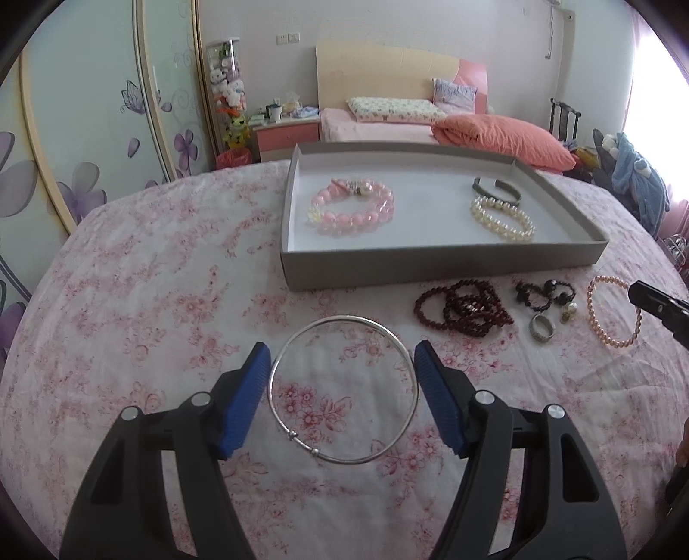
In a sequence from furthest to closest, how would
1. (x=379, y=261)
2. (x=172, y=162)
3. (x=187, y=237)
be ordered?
(x=172, y=162) → (x=187, y=237) → (x=379, y=261)

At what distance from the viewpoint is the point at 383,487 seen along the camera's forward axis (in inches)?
3.73

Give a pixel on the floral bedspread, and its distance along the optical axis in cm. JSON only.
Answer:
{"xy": [151, 302], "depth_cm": 16.8}

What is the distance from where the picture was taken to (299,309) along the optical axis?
0.167 m

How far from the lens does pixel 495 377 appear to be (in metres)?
0.130

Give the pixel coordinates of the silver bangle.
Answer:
[343,390]

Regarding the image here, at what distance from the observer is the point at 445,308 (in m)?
0.162

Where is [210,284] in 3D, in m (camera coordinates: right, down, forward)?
(-0.099, 0.003, 0.181)

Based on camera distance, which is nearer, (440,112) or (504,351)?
(504,351)

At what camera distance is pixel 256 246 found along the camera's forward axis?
0.209 metres

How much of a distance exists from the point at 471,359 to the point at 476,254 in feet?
0.229

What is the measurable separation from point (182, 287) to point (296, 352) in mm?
110

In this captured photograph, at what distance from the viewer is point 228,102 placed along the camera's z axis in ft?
4.708

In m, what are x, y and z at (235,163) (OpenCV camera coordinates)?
(-0.741, -0.801, 1.578)

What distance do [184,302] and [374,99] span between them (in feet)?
6.519

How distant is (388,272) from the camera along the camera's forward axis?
6.61 inches

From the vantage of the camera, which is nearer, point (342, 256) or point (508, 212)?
point (342, 256)

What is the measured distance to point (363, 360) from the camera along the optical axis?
14.3 cm

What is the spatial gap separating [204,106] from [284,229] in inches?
82.97
